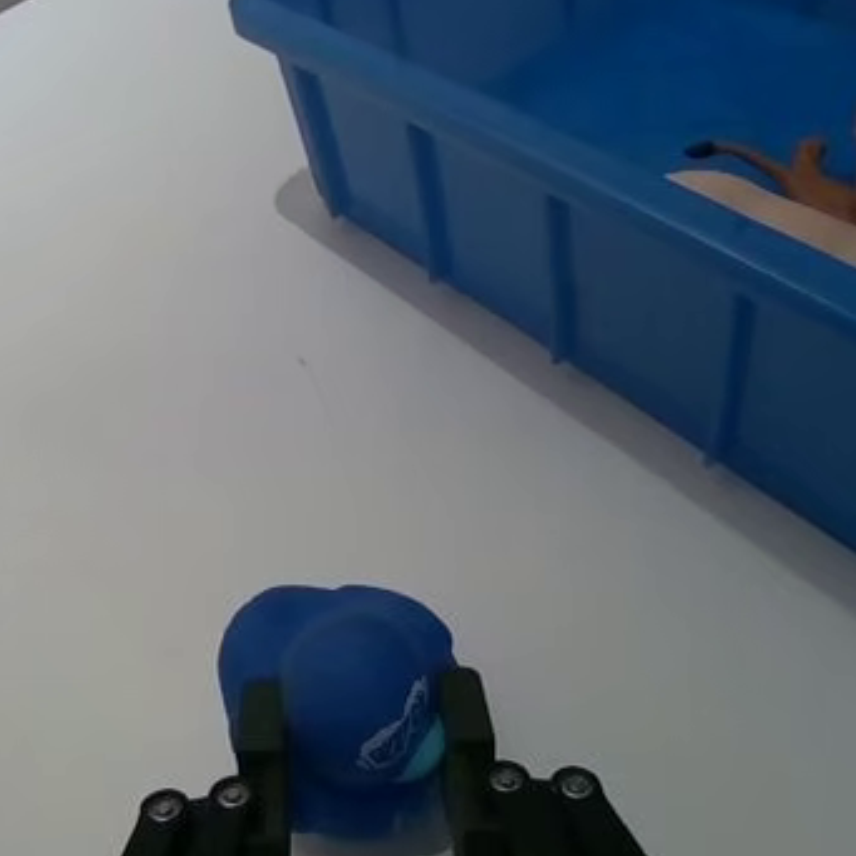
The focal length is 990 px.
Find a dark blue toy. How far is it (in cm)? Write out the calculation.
Position in the image: (340, 689)
Edge pixels: (337, 588), (337, 834)
Apparent size = 834 - 588 = 246 px
Actual size ≈ 4.2 cm
Distance = focal length × actual size / apparent size = 990 × 4.2 / 246 = 16.9 cm
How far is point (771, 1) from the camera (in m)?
0.324
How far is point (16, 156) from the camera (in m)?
0.380
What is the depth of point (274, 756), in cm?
16.0
